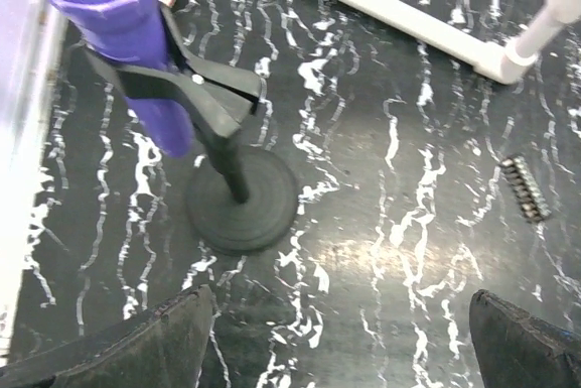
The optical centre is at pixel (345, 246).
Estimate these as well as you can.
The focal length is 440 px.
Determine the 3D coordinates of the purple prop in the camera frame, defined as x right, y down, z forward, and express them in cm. (-9.0, -8.8, 17.1)
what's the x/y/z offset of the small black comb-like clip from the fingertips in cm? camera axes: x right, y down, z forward (18.5, -10.1, 31.9)
